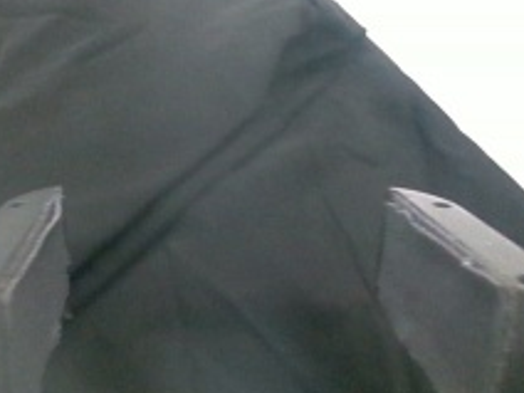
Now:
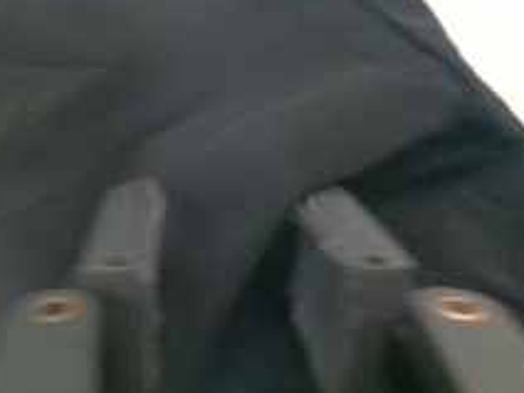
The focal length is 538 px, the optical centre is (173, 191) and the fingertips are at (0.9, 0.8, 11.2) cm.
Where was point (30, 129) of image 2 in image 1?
[4, 60]
